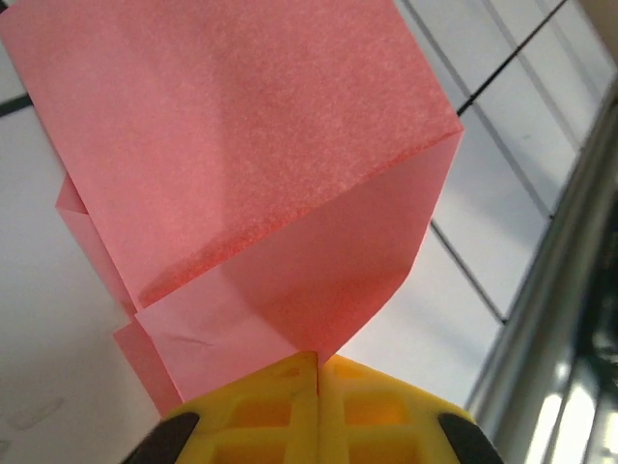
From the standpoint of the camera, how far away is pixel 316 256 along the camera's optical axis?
10.9cm

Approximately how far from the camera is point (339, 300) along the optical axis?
11.3 centimetres

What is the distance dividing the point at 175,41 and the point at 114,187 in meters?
0.045

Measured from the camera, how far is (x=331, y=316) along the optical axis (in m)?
0.113

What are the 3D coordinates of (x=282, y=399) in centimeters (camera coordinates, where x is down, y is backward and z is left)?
(3.1, -7.1, 0.5)

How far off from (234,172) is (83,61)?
0.182 feet

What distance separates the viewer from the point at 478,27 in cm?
27.8

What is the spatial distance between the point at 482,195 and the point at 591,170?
0.553ft

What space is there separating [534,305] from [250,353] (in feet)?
0.620

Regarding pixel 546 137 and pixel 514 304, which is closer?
pixel 514 304

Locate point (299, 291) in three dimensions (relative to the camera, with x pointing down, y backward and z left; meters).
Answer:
(0.017, -0.111, 0.002)

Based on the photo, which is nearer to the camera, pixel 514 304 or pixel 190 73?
pixel 190 73

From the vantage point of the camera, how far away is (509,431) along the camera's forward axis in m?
0.187

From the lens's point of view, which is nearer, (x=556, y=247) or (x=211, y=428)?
(x=211, y=428)

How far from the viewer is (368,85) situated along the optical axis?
100mm

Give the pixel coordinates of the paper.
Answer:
(261, 174)

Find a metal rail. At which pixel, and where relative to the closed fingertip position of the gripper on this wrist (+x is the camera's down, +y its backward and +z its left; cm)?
[560,319], offset (1.9, -14.3, -15.7)

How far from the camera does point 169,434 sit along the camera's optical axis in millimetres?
59

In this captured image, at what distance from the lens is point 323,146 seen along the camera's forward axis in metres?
0.103
